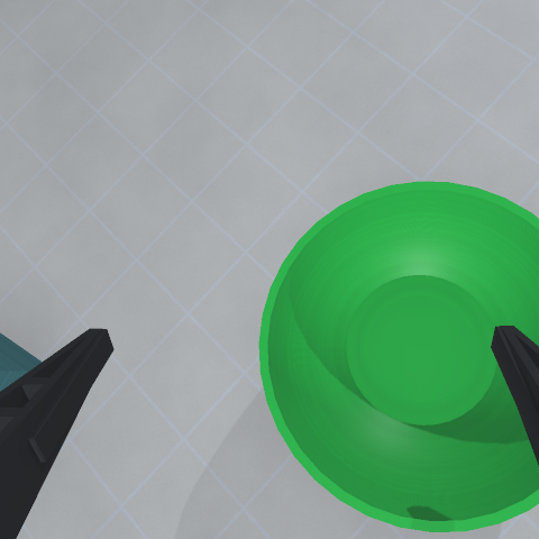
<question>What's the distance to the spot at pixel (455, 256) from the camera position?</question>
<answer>About 17.7cm</answer>
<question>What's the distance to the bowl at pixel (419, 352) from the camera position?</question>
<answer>About 17.9cm</answer>
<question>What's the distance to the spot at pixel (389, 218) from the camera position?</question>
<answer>About 16.9cm</answer>
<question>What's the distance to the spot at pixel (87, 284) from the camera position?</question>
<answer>About 21.2cm</answer>
